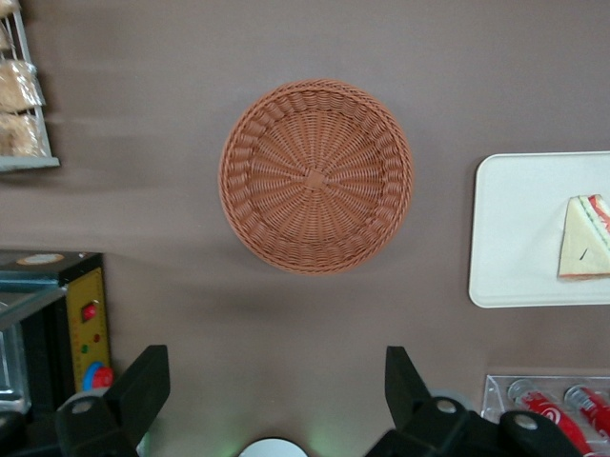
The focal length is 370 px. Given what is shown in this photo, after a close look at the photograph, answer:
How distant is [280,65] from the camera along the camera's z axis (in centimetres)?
57.7

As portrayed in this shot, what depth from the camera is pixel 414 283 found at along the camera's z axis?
65.1cm

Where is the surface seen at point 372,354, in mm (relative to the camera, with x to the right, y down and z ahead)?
(119, 223, 678)

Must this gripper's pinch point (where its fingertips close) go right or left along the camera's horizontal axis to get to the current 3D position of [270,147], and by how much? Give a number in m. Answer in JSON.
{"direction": "left", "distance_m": 0.048}

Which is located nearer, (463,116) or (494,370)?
(463,116)

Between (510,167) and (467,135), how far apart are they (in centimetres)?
9.0

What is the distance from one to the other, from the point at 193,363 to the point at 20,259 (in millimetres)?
329

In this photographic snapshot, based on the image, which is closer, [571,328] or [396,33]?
[396,33]

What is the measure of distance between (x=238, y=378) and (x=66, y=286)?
333 mm

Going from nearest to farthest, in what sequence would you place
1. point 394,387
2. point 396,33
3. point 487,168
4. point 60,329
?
point 394,387 → point 60,329 → point 396,33 → point 487,168

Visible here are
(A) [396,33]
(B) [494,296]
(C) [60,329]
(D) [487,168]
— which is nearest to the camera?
(C) [60,329]

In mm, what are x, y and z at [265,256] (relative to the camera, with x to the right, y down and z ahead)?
(-66, 36, 581)

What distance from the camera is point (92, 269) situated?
606mm

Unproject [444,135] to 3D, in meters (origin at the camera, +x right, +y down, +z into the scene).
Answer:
(0.223, -0.159, 0.600)

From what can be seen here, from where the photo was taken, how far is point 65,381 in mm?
548

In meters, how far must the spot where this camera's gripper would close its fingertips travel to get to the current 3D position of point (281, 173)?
0.46

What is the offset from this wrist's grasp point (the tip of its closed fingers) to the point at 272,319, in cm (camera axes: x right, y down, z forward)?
(-5.2, 10.2, 50.0)

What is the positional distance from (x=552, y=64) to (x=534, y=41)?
0.05m

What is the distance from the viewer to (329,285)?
651mm

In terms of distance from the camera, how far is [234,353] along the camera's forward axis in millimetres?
677

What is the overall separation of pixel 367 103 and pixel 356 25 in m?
0.14

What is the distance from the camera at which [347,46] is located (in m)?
0.57

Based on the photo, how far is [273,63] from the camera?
577 millimetres

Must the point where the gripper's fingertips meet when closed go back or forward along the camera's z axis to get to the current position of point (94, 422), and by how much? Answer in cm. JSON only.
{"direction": "back", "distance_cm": 6.5}

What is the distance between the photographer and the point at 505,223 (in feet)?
2.06

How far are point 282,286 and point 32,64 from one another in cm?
53.0

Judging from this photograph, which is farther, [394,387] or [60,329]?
[60,329]
